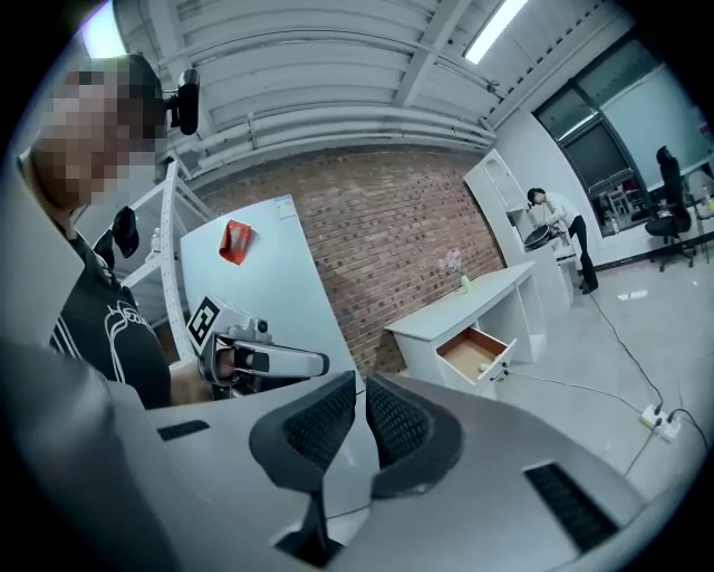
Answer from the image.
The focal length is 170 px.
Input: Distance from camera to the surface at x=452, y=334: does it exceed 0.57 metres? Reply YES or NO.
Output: YES
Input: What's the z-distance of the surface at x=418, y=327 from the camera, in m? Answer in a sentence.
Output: Relative to the camera, the surface at x=418, y=327 sits at a depth of 0.918 metres.
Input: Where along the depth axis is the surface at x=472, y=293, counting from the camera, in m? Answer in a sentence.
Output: From where the picture was taken, the surface at x=472, y=293 is about 1.095 metres away.
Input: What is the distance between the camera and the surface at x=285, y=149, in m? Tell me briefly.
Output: The surface at x=285, y=149 sits 1.282 metres from the camera.
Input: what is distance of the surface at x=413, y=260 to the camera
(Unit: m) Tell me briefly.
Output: The depth at the surface at x=413, y=260 is 1.447 metres.
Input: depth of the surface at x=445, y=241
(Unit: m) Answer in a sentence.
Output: In this image, the depth of the surface at x=445, y=241 is roughly 1.569 metres.
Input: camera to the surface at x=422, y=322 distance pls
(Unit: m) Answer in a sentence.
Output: In camera coordinates, the surface at x=422, y=322 has a depth of 1.002 metres.
